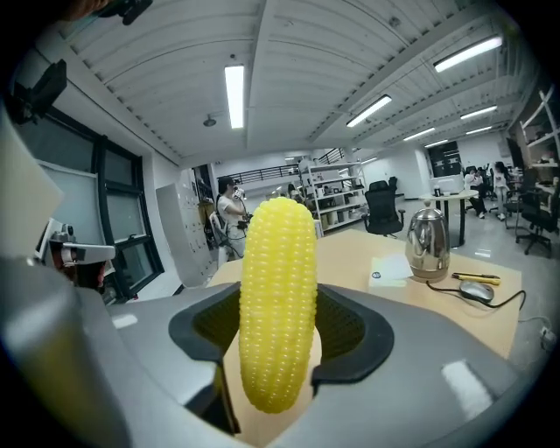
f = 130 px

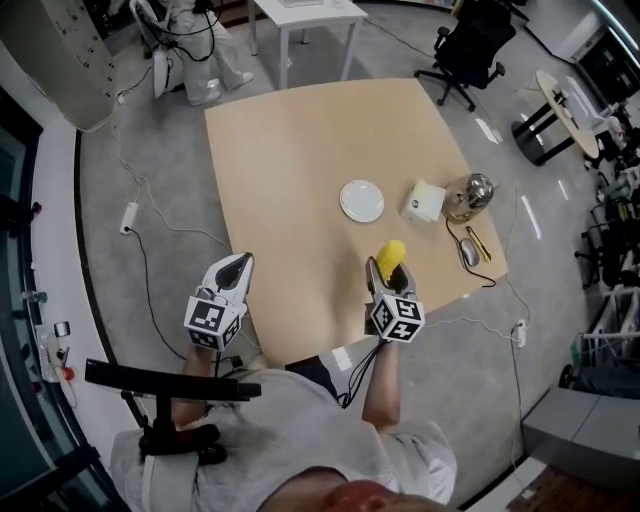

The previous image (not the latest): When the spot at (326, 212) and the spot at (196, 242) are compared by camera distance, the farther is the spot at (326, 212).
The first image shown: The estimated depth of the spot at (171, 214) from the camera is 1.8 m.
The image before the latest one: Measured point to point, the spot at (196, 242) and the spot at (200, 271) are 0.5 m apart.
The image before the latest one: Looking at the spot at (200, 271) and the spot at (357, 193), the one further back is the spot at (357, 193).
